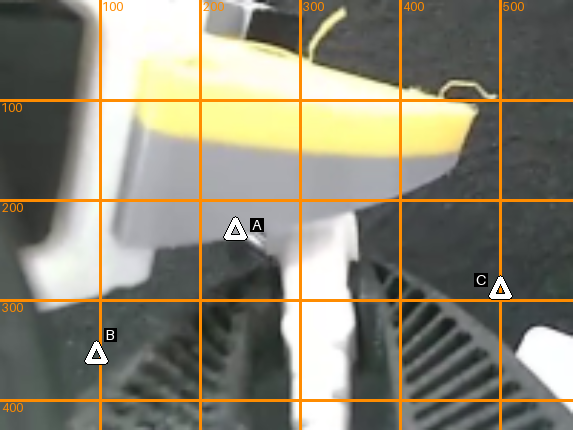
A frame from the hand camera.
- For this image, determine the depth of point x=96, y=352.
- It's roughly 22.4 cm from the lens.
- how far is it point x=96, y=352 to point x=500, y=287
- Approximately 11.3 cm.
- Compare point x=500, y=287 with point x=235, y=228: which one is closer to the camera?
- point x=235, y=228
